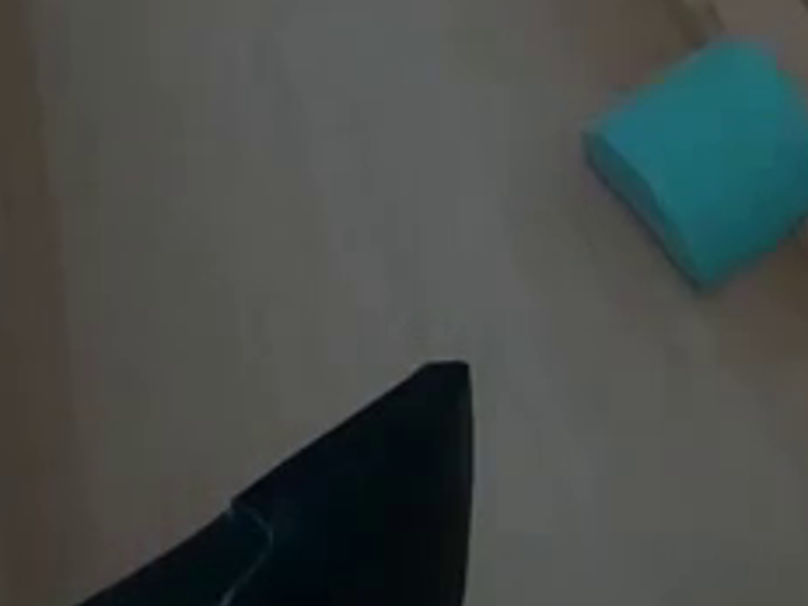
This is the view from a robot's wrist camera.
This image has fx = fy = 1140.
**Question:** How broad is the light-blue block? (Unit: meters) Tell me briefly.
**Answer:** My estimate is 0.033m.

